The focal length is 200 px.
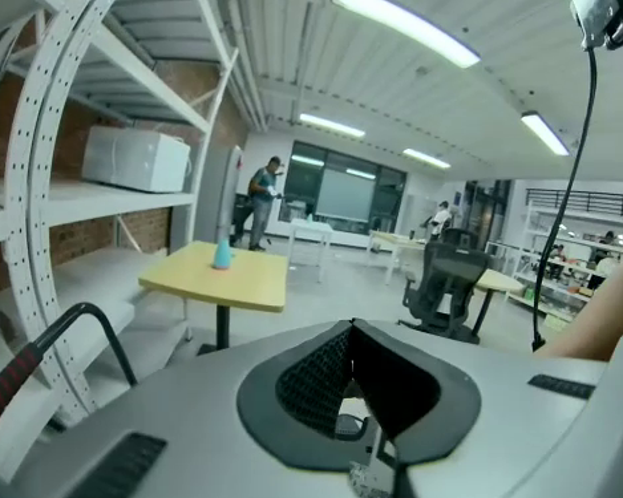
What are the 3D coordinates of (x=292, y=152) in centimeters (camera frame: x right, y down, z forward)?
(-52.8, -245.0, 478.1)

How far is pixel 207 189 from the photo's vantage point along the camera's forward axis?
1963mm

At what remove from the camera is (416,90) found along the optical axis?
198.3 cm

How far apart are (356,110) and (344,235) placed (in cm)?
324.3

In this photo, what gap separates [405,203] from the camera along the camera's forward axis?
5054 mm

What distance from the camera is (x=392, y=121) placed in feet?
9.903

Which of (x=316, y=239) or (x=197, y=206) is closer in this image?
(x=197, y=206)

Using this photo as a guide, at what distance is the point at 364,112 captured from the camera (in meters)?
2.926

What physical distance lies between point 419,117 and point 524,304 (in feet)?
13.718

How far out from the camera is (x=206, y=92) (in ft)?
6.265

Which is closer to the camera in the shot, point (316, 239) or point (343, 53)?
point (343, 53)

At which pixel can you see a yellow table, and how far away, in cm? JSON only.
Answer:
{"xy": [218, 276], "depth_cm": 92.3}

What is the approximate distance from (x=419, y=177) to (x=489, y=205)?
254.8 cm

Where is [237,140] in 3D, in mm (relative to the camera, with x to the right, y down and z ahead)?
(-1612, -2201, 3764)

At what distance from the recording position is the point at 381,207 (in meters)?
5.181

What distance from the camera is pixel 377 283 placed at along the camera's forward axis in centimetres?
326.1

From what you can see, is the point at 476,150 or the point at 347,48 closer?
the point at 347,48

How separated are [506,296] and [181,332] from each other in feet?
15.927
